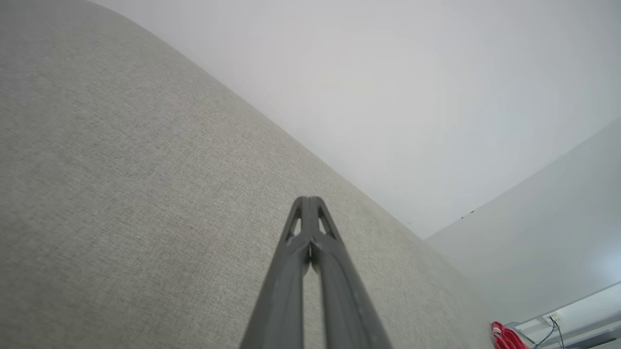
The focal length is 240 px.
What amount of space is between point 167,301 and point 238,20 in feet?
1.713

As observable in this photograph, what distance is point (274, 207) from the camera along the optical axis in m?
0.275

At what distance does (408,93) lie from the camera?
22.12 inches

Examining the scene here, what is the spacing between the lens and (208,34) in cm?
50.9

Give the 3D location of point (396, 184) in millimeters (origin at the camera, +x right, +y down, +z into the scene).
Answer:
(255, 54, 708)

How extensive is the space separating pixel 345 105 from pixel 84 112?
0.487m

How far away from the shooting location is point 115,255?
0.509 ft

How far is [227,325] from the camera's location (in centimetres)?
17.1

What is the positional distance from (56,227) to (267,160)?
21.7cm

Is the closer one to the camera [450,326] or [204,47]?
[450,326]

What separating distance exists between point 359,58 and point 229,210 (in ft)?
1.459

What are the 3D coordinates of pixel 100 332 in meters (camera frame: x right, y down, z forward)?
(-0.118, 0.095, 0.129)

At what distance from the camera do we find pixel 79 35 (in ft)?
0.899

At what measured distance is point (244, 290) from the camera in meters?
0.193

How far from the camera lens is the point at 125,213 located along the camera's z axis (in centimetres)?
17.5

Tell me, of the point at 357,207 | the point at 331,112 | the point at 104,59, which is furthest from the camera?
the point at 331,112

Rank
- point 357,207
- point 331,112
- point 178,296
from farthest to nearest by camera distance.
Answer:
1. point 331,112
2. point 357,207
3. point 178,296

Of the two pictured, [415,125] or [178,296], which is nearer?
[178,296]

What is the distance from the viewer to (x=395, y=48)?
50.8cm

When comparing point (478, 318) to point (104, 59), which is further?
point (478, 318)

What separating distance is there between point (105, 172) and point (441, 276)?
55.2 centimetres

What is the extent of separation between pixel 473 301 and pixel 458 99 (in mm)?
454

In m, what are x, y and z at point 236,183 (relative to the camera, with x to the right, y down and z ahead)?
(-0.079, 0.020, 0.263)
